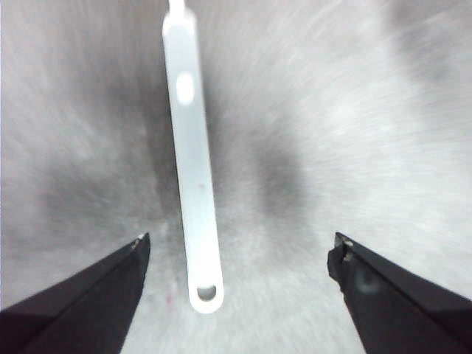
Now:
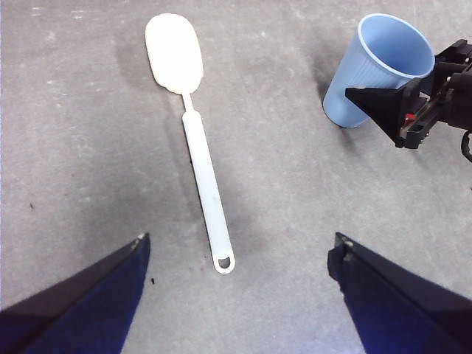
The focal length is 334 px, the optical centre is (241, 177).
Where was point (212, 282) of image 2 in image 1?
[182, 321]
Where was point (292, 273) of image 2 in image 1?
[309, 311]
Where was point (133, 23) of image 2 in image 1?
out of view
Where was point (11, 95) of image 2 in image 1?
out of view
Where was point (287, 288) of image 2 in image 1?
[299, 335]
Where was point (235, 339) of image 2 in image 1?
out of view
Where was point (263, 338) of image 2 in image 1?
out of view
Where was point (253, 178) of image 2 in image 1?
[269, 153]
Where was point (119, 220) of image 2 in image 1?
[35, 208]
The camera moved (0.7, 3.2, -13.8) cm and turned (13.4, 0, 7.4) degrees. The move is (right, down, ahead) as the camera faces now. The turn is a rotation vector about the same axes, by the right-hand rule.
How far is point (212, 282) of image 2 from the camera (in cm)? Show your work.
Same point in image 1: (182, 321)
Lens distortion: small
With the camera's turn undone = (182, 321) rotated by (-13.4, 0, -7.4) degrees = (201, 434)
Shift in y = 434 − 282 = 152 px
Pixels from centre = 434 − 177 = 257 px
Depth = (focal length × move down − pixels from centre × move ahead) / shift = (334 × 3.2 − 257 × (-13.8)) / 152 = (1068.8 − (-3546.6)) / 152 = 4615.4 / 152 = 30.4 cm
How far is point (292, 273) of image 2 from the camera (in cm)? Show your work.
Same point in image 1: (309, 311)
Lens distortion: small
With the camera's turn undone = (309, 311) rotated by (-13.4, 0, -7.4) degrees = (342, 401)
Shift in y = 401 − 273 = 128 px
Pixels from centre = 401 − 177 = 224 px
Depth = (focal length × move down − pixels from centre × move ahead) / shift = (334 × 3.2 − 224 × (-13.8)) / 128 = (1068.8 − (-3091.2)) / 128 = 4160 / 128 = 32.5 cm
